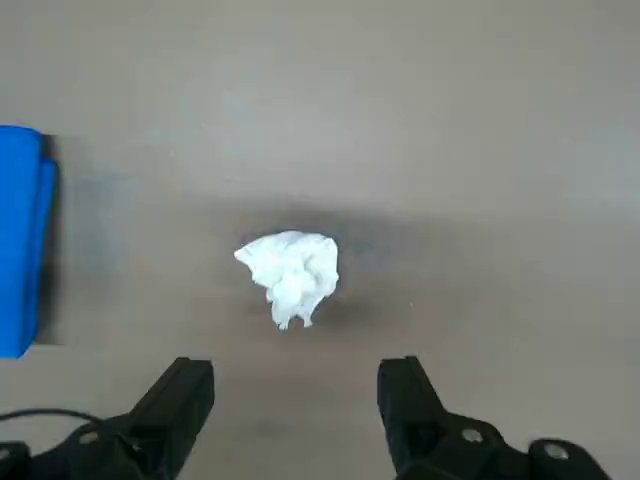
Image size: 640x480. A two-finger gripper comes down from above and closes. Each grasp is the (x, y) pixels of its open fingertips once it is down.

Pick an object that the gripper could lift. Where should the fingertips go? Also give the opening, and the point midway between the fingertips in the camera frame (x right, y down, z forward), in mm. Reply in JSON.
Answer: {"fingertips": [[254, 289], [346, 248]], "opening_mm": 86, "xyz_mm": [-19, 21, 331]}

